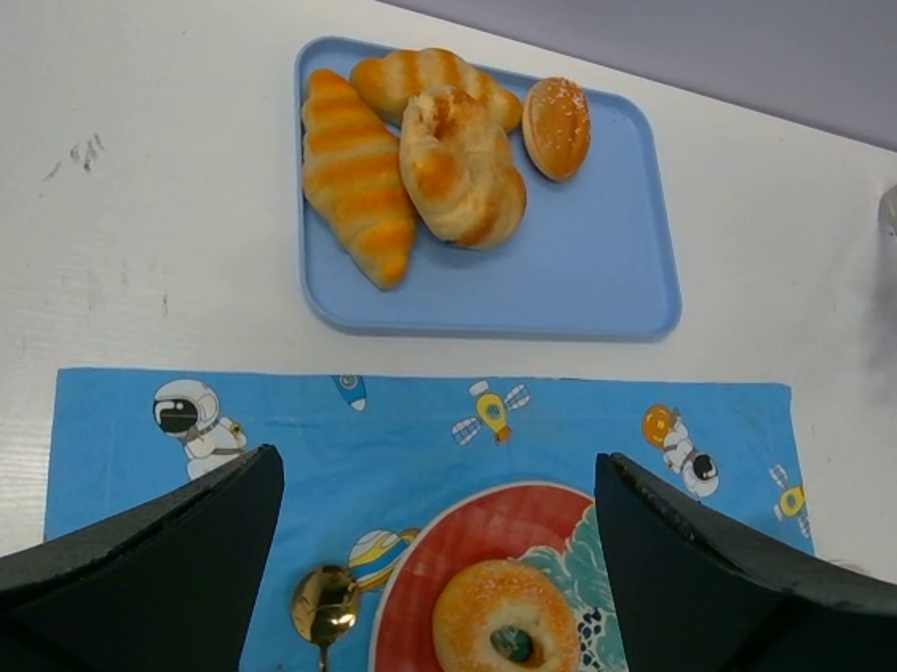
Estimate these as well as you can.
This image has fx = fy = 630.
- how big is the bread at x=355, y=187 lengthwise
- I'd say 15.5 cm.
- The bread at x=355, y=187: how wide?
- I'd say 6.4 cm.
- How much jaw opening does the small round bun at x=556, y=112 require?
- Probably around 5.1 cm.
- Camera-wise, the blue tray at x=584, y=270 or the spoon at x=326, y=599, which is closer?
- That's the spoon.
